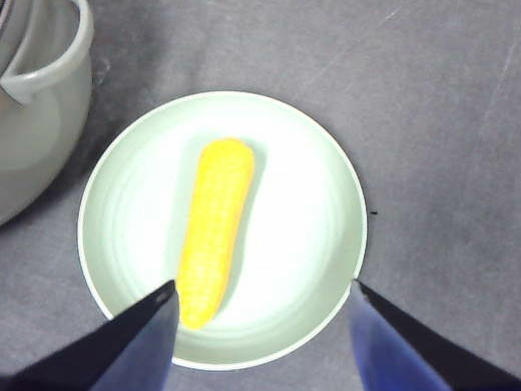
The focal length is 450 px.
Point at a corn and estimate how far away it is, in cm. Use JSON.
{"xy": [213, 231], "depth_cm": 29.6}
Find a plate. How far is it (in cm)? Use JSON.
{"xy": [321, 207], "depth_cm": 33.8}
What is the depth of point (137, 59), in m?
0.38
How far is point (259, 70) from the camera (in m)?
0.38
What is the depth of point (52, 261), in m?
0.33
